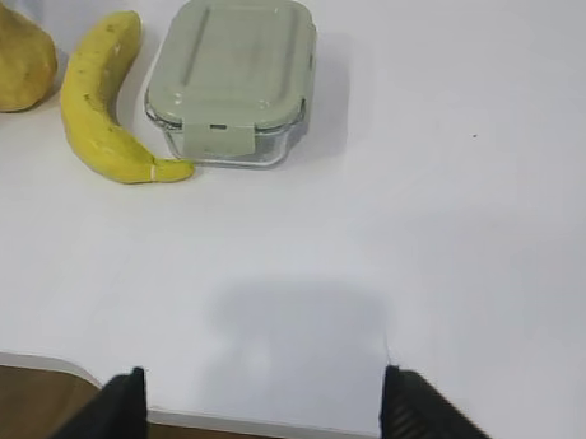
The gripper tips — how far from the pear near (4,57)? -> 41.6 centimeters
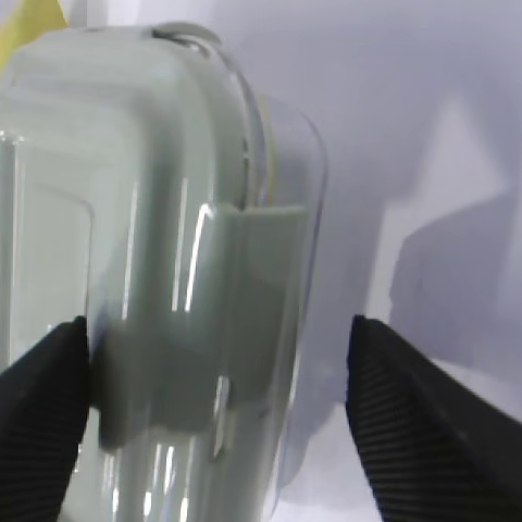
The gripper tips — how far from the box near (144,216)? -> 4.2 centimeters
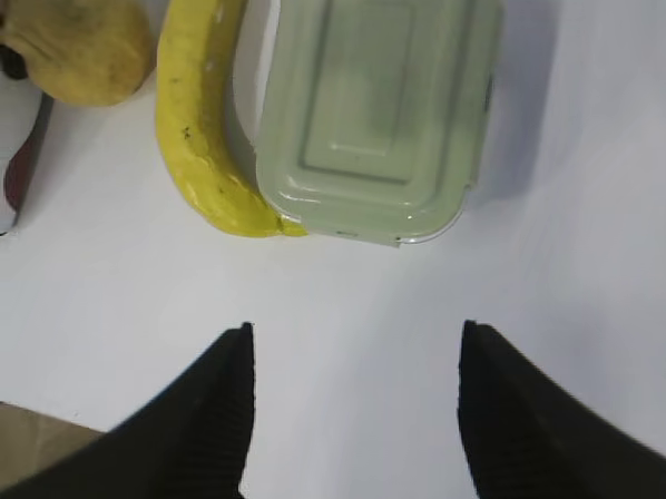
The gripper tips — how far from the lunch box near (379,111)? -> 15.5 centimeters
